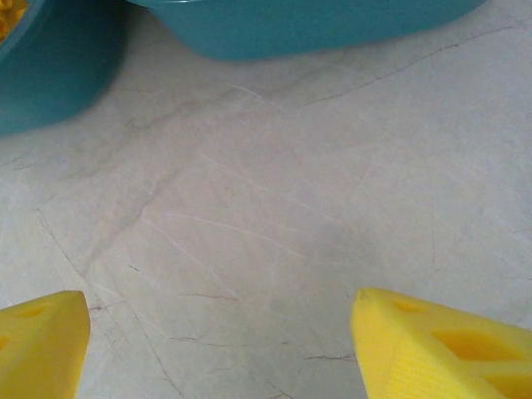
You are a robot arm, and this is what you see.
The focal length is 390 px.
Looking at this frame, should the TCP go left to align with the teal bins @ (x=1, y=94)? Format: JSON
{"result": true}
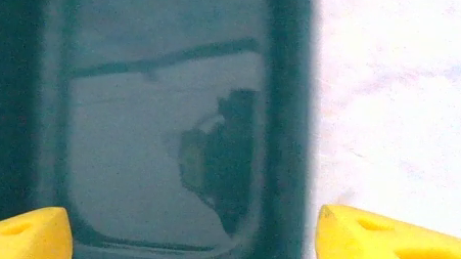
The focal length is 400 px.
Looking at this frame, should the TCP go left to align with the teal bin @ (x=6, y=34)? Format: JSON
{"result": true}
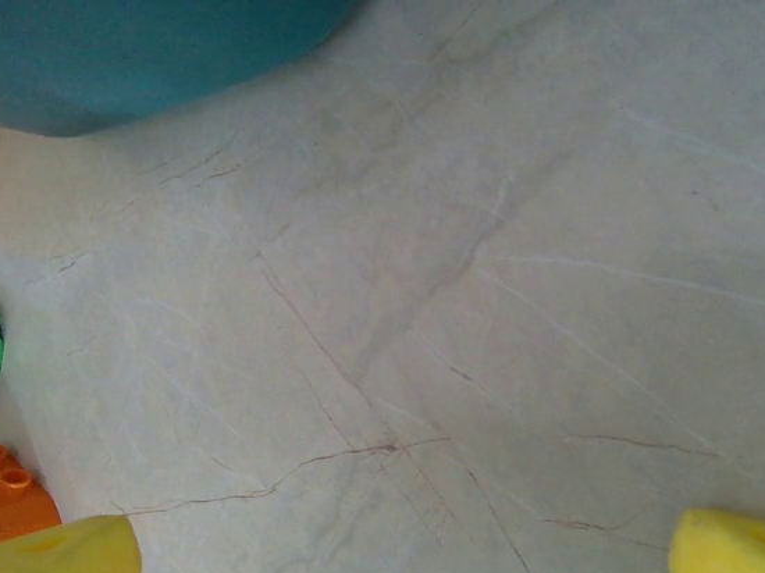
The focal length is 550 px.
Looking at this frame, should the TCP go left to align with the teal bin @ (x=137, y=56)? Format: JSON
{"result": true}
